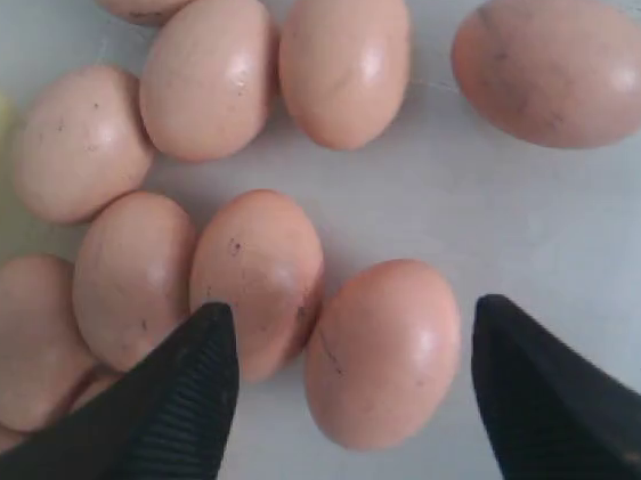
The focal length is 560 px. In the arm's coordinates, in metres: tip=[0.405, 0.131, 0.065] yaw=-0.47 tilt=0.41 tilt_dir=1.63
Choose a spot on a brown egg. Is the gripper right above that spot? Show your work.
Brown egg: pixel (554, 66)
Going straight down, the gripper lands at: (375, 307)
Error right in the image ≈ 0.046 m
Error up in the image ≈ 0.065 m
Image right, in the arm's axes = (cos(yaw), sin(yaw)) = (cos(-0.47), sin(-0.47)) = (0.892, -0.453)
Image up, in the arm's axes = (-sin(yaw), cos(yaw)) = (0.453, 0.892)
Move = error right × image right + error up × image up = 0.046 × (0.892, -0.453) + 0.065 × (0.453, 0.892) = (0.070, 0.037) m
New position = tip + move = (0.405, 0.131) + (0.070, 0.037) = (0.475, 0.168) m
Length of the move = √(0.070² + 0.037²) = 0.079 m
Lined up (within 0.02 m)? 0.079 ≥ 0.02, so no
